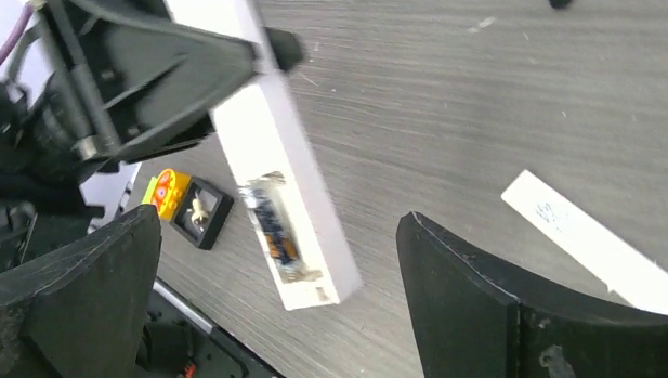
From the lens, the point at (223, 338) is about 50.7 cm away.
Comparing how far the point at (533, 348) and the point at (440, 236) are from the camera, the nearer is the point at (533, 348).
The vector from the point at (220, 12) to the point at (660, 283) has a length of 31.7 cm.
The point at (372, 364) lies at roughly 41.2 cm from the camera.
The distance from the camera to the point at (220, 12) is 18.6 cm.
